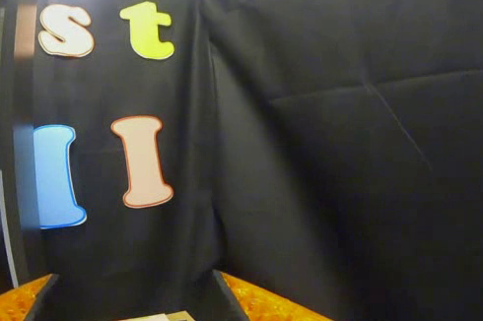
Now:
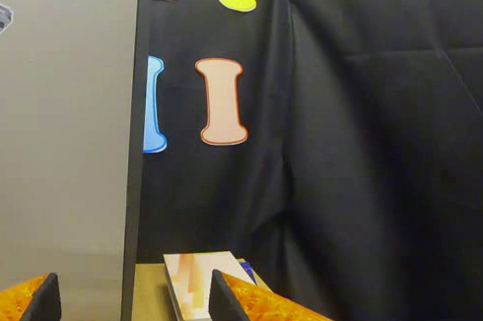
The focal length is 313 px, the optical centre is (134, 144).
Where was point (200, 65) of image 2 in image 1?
[116, 126]
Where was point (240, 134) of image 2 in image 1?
[164, 193]
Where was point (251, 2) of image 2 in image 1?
[169, 47]
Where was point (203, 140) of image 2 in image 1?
[126, 204]
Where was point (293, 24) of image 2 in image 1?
[214, 67]
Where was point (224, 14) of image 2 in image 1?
[140, 65]
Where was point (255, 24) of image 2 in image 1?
[174, 71]
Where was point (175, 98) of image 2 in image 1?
[92, 166]
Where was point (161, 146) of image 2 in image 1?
[80, 218]
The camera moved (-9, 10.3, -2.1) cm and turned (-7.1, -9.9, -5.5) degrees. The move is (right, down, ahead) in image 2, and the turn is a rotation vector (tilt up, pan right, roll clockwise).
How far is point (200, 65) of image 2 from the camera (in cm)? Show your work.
In image 1: (116, 126)
Lens distortion: too large to triangulate
Depth ≈ 91.5 cm
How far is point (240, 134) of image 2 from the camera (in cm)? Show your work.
In image 1: (164, 193)
Lens distortion: too large to triangulate
Depth ≈ 96.4 cm
